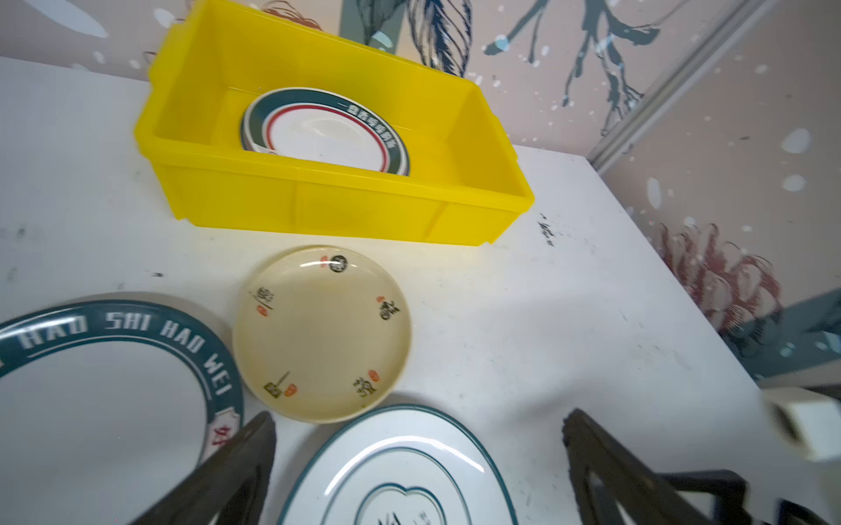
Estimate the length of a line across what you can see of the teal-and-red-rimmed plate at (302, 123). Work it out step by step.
Actual span ≈ 19.1 cm
Opposite edges: (244, 113), (400, 139)
Apparent span = √((400 - 244)² + (139 - 113)²) = 158 px
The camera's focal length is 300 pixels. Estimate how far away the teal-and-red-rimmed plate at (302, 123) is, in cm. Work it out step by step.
Distance from the camera = focal length · actual span / apparent span = 300 · 19.1 / 158 = 36.3 cm
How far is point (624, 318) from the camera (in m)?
0.445
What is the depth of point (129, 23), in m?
0.329
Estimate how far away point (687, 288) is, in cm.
60.3
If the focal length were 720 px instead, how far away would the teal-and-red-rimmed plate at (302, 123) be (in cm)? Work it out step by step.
Distance from the camera = focal length · actual span / apparent span = 720 · 19.1 / 158 = 87.0 cm
